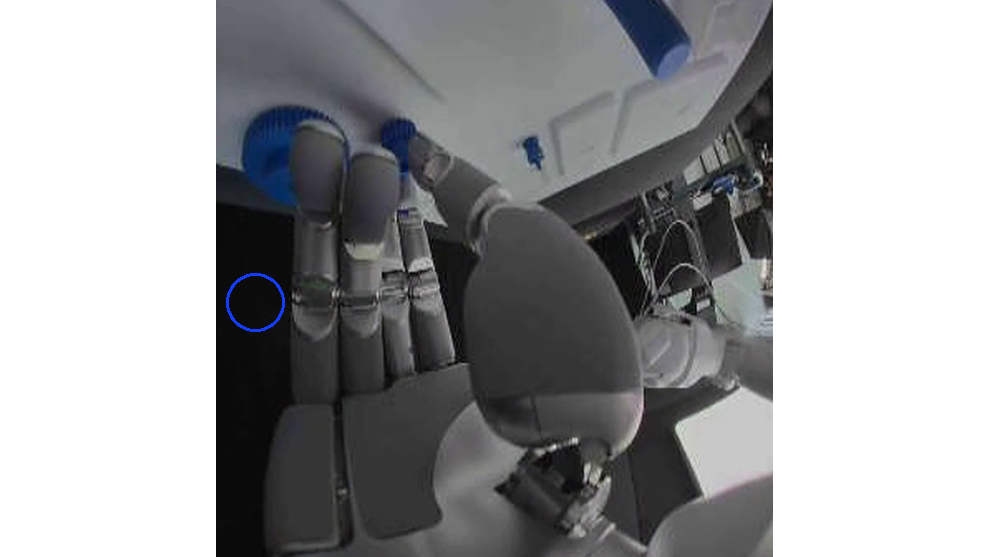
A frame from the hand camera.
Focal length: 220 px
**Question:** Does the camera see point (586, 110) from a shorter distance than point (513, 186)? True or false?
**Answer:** True

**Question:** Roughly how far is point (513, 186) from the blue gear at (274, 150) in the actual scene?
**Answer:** Taking depth into account, point (513, 186) and the blue gear at (274, 150) are 21.8 centimetres apart.

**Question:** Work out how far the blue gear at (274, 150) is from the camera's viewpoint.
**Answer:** In camera coordinates, the blue gear at (274, 150) has a depth of 6.2 centimetres.

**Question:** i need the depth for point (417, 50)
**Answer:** The camera sees point (417, 50) at a depth of 6.6 centimetres.

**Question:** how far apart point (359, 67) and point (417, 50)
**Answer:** The estimated distance from point (417, 50) to point (359, 67) is 2.6 centimetres.

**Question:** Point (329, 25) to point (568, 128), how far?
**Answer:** Between point (329, 25) and point (568, 128), the distance is 15.7 centimetres.

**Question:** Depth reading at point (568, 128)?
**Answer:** The camera is separated from point (568, 128) by 14.9 centimetres.

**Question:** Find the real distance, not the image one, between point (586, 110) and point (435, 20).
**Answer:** Point (586, 110) and point (435, 20) are 12.0 centimetres apart.

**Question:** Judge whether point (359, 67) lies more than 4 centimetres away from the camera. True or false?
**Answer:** True

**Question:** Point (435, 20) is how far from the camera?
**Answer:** From the lens, point (435, 20) is about 5.8 centimetres away.

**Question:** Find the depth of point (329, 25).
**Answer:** Point (329, 25) is at a depth of 4.2 centimetres.

